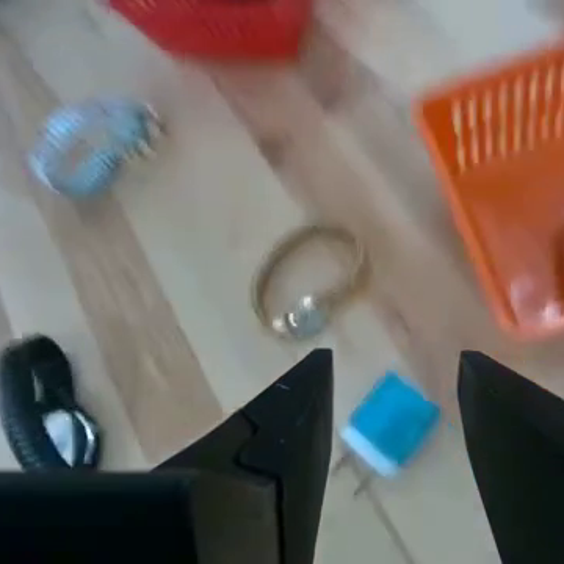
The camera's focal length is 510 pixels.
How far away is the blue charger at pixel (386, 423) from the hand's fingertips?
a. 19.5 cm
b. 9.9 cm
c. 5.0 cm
b. 9.9 cm

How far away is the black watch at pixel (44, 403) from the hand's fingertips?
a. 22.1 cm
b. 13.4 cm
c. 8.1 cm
a. 22.1 cm

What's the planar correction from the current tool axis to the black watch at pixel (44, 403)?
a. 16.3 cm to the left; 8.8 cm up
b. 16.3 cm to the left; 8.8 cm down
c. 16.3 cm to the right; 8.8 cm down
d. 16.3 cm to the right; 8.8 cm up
b. 16.3 cm to the left; 8.8 cm down

